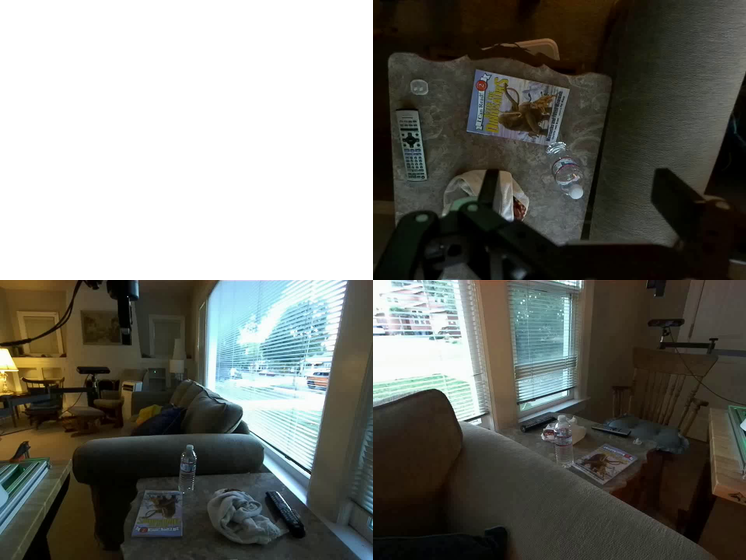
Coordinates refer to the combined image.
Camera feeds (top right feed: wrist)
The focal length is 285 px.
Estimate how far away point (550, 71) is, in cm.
71.4
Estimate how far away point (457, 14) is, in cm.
123.5
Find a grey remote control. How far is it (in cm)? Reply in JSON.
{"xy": [412, 148], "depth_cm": 69.8}
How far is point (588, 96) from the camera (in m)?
0.76
